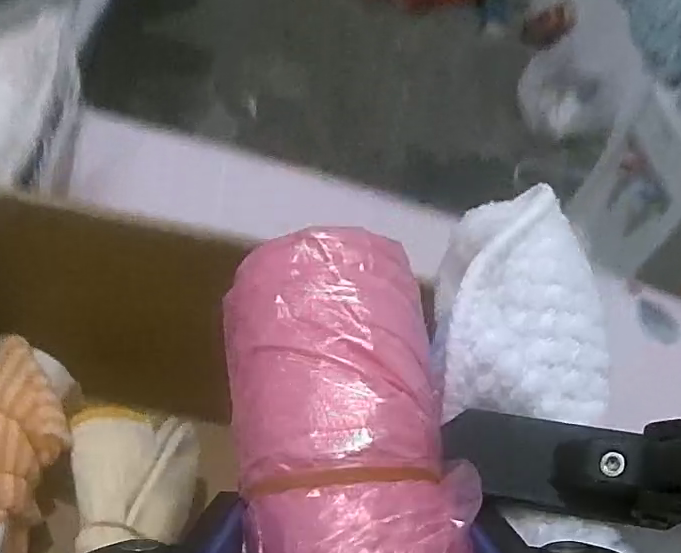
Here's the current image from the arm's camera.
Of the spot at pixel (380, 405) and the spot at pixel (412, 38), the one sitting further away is the spot at pixel (412, 38).
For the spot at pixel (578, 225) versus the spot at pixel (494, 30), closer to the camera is the spot at pixel (578, 225).
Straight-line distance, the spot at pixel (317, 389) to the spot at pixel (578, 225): 1.31 m.
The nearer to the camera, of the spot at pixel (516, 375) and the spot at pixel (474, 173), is the spot at pixel (516, 375).
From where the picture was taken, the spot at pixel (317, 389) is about 0.14 m away.
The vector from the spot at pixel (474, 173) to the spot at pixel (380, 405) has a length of 1.35 m.
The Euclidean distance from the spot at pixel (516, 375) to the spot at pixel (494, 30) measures 1.99 m.
